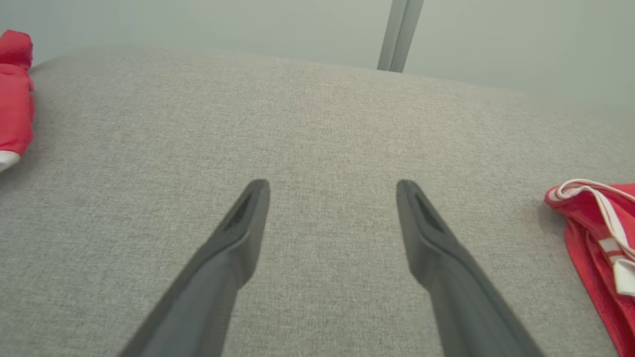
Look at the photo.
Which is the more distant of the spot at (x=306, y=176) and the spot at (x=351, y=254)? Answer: The spot at (x=306, y=176).
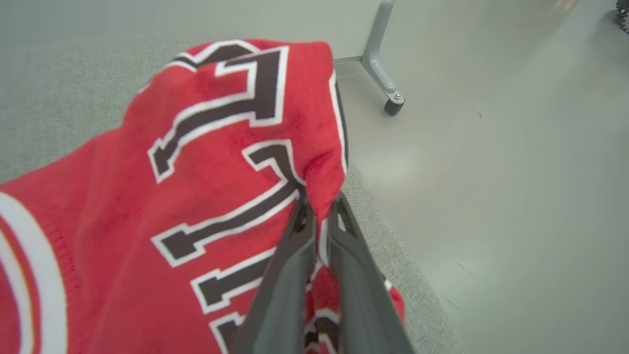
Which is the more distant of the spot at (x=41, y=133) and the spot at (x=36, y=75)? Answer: The spot at (x=36, y=75).
